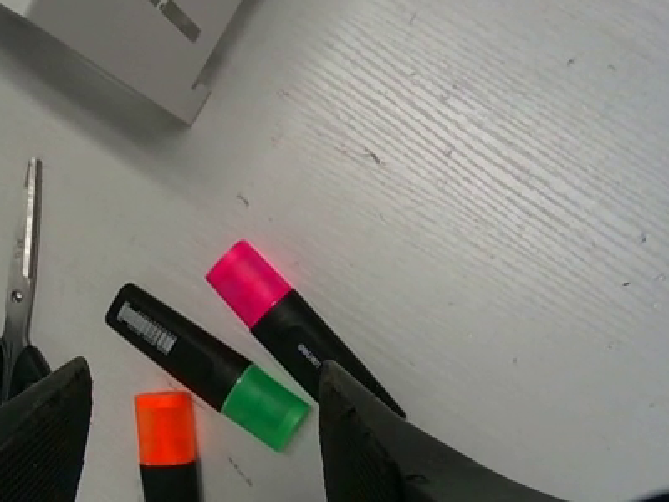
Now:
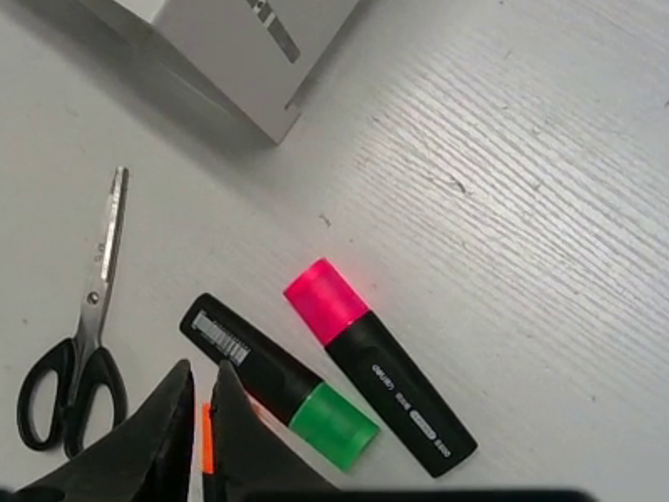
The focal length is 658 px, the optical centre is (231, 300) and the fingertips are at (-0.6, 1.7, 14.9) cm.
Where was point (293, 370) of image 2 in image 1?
[221, 355]
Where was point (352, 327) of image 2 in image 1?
[275, 307]
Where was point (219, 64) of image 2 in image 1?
[110, 51]
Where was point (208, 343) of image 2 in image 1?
[134, 334]
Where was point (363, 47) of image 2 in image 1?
[269, 20]
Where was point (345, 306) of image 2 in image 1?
[268, 286]
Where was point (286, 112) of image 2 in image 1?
[194, 92]
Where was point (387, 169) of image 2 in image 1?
[301, 144]
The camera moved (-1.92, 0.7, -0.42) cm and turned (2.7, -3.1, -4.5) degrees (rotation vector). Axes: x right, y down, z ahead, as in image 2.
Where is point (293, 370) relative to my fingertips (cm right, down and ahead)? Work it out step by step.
Same point in image 1: (221, 355)
Lens distortion: small
Corrected for the turn = (221, 355) rotated by (-2.7, 3.1, 4.5) degrees = (251, 387)
Parallax in x = 251 - 293 = -42 px
Pixels from centre = 251 - 231 = 20 px
Depth = (focal length * move right - pixels from centre * move ahead) / parallax = (658 * (-1.92) - 20 * (-0.42)) / (-42) = (-1263.36 - (-8.4)) / (-42) = -1254.96 / (-42) = 29.9 cm
Right of the camera = (x - centre x) * depth / focal length = (293 - 231) * 29.9 / 658 = 2.8 cm
Down from the camera = (y - centre y) * depth / focal length = (370 - 300) * 29.9 / 658 = 3.2 cm
From the fingertips = (right, down, depth) - fingertips = (2.8, 3.2, 29.9) - (-0.6, 1.7, 14.9) = (3.4, 1.5, 15.0) cm
Between the fingers? no
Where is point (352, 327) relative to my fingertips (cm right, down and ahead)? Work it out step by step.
Same point in image 1: (275, 307)
Lens distortion: small
Corrected for the turn = (275, 307) rotated by (-2.7, 3.1, 4.5) degrees = (309, 343)
Parallax in x = 309 - 352 = -43 px
Pixels from centre = 309 - 231 = 78 px
Depth = (focal length * move right - pixels from centre * move ahead) / parallax = (658 * (-1.92) - 78 * (-0.42)) / (-43) = (-1263.36 - (-32.76)) / (-43) = -1230.6 / (-43) = 28.6 cm
Right of the camera = (x - centre x) * depth / focal length = (352 - 231) * 28.6 / 658 = 5.3 cm
Down from the camera = (y - centre y) * depth / focal length = (327 - 300) * 28.6 / 658 = 1.2 cm
From the fingertips = (right, down, depth) - fingertips = (5.3, 1.2, 28.6) - (-0.6, 1.7, 14.9) = (5.9, -0.5, 13.7) cm
Between the fingers? no
